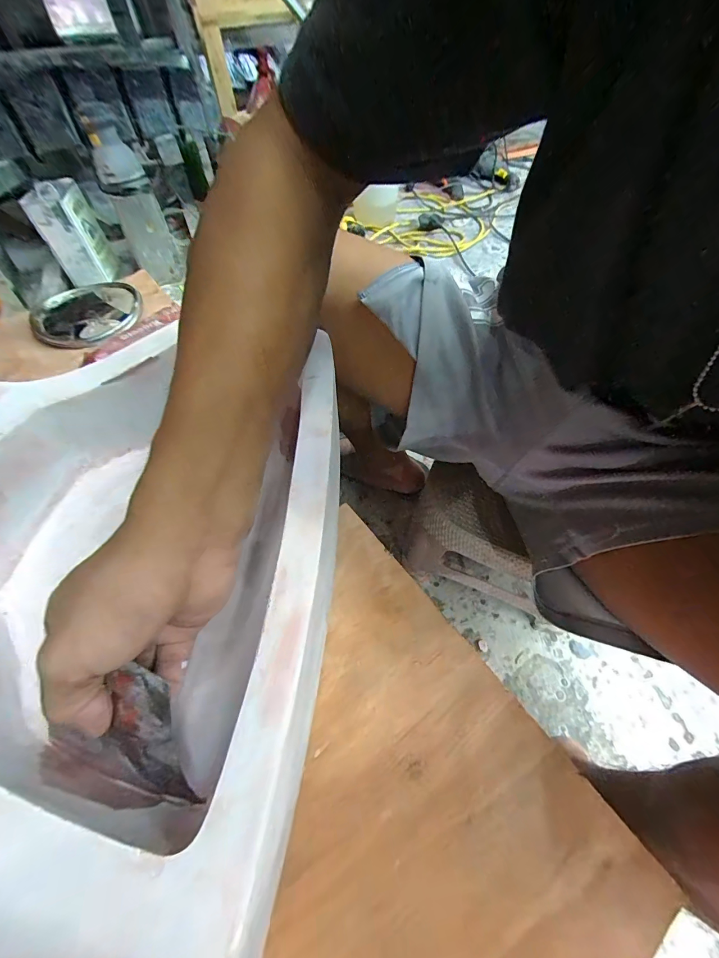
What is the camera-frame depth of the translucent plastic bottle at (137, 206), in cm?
108.3
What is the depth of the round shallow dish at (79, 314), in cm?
57.2
